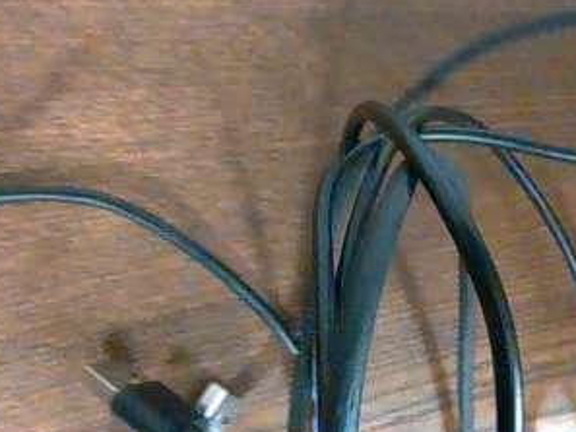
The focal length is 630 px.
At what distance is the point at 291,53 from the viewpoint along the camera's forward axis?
0.562 ft

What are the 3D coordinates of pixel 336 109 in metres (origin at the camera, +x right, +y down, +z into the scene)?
(0.014, -0.029, 0.174)

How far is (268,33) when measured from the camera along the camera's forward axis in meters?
0.170

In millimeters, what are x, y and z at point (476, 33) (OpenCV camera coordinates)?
(57, -55, 188)

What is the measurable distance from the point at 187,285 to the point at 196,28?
0.214 ft

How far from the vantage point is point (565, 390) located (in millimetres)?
187

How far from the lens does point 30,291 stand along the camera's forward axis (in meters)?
0.149

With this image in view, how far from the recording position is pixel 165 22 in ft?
0.534

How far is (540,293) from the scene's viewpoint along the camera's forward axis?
188 mm

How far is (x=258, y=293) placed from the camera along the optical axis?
0.536 feet

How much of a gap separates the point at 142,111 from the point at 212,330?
57 mm

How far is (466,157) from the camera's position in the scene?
0.185 m

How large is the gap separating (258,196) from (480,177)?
0.068m

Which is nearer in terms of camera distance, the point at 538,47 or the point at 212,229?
the point at 212,229

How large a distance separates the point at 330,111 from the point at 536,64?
0.072 m

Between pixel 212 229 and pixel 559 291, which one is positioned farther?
pixel 559 291

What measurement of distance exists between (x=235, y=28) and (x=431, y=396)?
114 mm

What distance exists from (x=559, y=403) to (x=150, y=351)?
0.124 m

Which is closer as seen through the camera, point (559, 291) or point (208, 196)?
point (208, 196)

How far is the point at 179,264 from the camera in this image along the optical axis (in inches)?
6.24

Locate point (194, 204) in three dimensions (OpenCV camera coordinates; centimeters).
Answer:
(-2.3, -0.3, 16.1)
